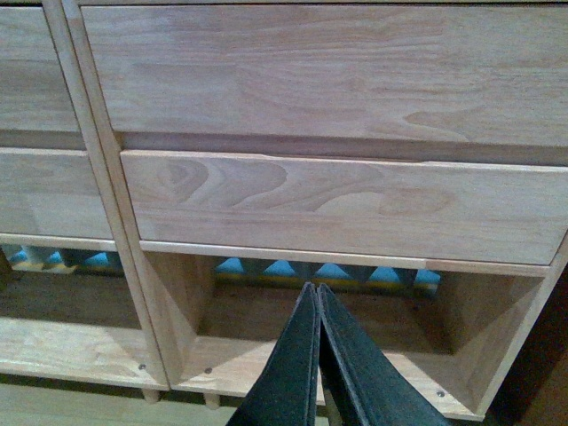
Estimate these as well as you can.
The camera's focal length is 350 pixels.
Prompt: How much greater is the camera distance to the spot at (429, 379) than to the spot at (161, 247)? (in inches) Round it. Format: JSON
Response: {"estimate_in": 7}

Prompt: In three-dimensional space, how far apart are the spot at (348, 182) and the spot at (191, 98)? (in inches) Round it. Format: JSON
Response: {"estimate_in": 8}

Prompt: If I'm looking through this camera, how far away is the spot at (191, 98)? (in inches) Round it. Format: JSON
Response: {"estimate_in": 15}

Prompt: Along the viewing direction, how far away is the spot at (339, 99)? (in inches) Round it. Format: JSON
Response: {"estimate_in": 14}

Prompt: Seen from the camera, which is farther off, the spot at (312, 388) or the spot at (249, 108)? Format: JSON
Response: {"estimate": "spot at (249, 108)"}

